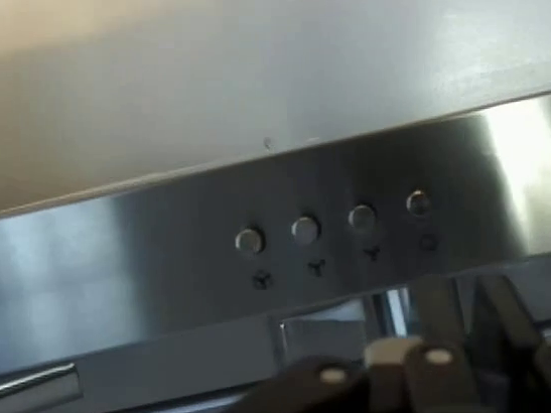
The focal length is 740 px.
Question: Distance of the spot at x=149, y=84 from the lens?
Answer: approximately 78.1 centimetres

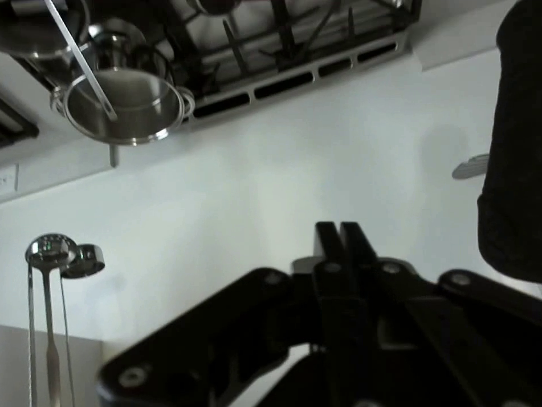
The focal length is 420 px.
Question: Distance of the spot at x=520, y=115 from the lens?
Answer: approximately 48.9 centimetres

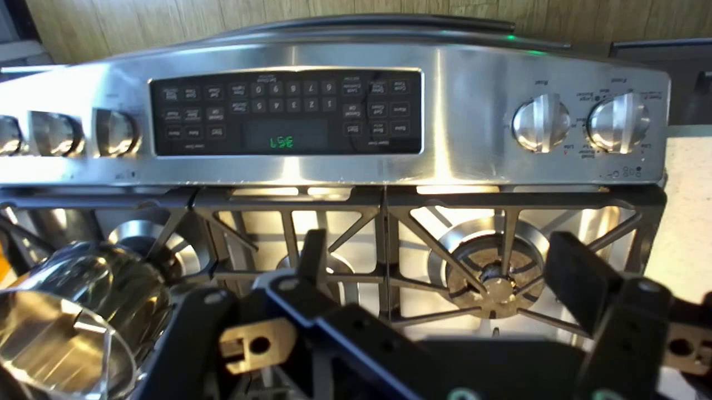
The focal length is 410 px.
Question: Distance of the spot at x=584, y=247 from the lens?
Answer: approximately 14.1 centimetres

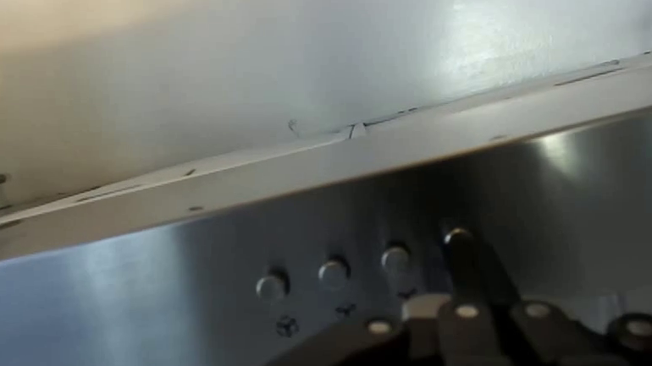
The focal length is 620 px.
Question: Distance of the spot at x=248, y=347 from the lens?
Answer: approximately 18.0 centimetres

